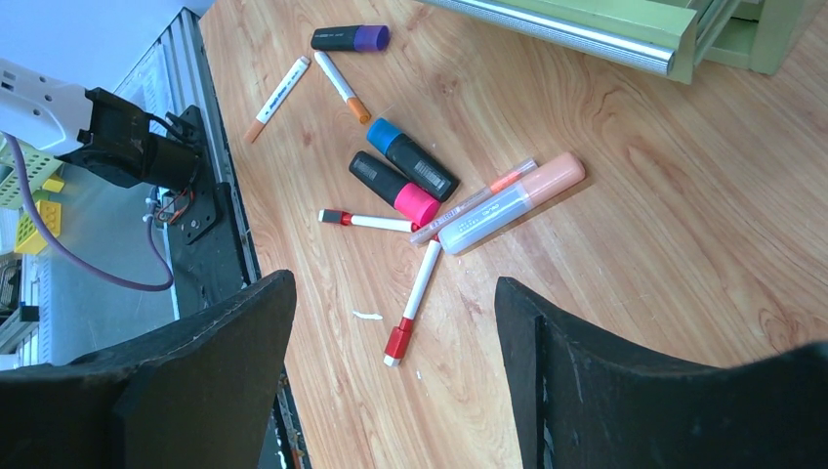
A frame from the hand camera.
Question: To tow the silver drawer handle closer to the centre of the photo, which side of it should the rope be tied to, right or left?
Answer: left

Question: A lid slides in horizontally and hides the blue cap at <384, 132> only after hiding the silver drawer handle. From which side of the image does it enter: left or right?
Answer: right

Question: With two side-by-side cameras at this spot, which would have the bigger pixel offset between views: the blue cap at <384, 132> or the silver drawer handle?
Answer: the silver drawer handle

